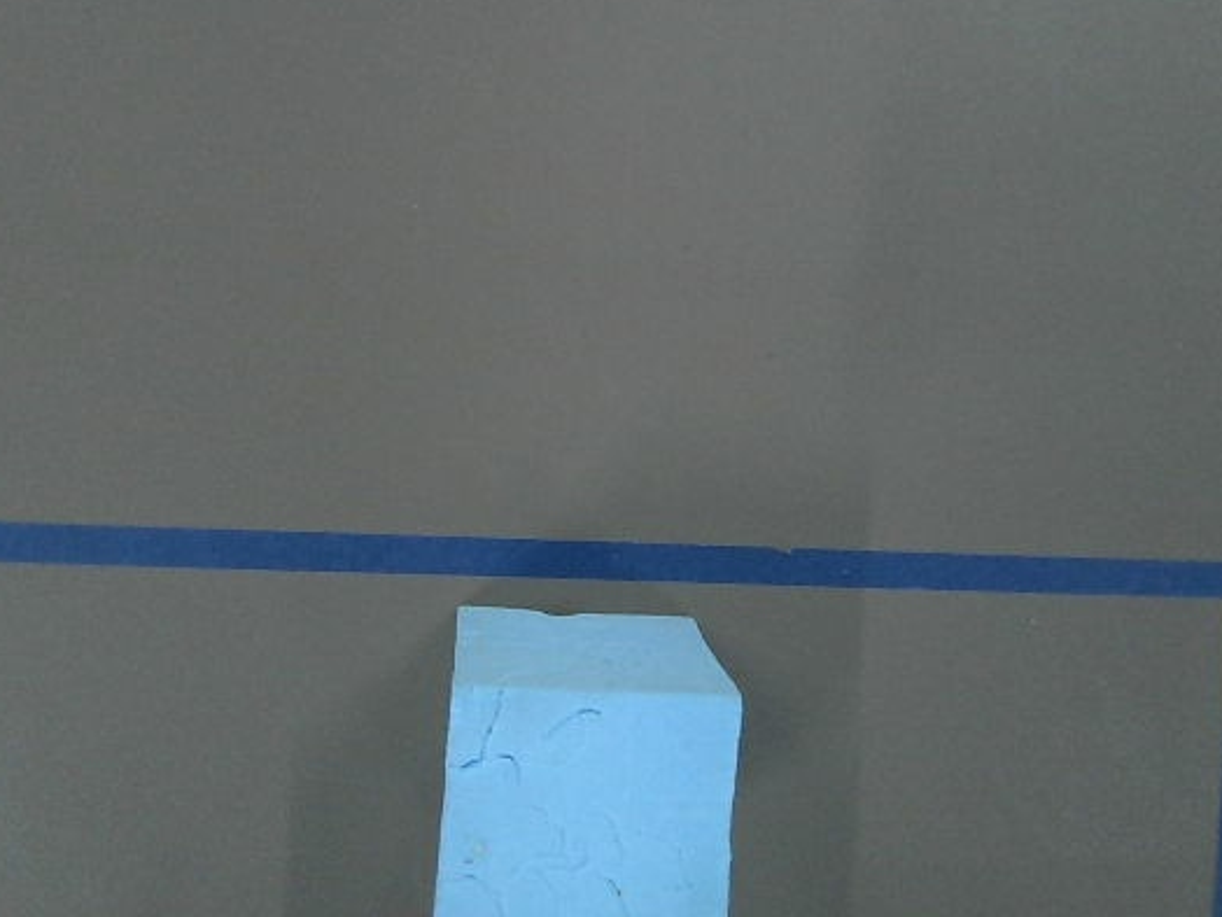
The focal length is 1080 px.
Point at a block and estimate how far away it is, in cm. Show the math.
Position in the image: (591, 759)
Endpoints: (447, 761), (733, 775)
Span in pixels = √((733 - 447)² + (775 - 761)²) = 286 px
Actual span ≈ 5.9 cm
Depth = focal length · actual span / span in pixels = 1080 · 5.9 / 286 = 22.3 cm
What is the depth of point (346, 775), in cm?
27.6
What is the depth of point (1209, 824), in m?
0.300
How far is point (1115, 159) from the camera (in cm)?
28.7
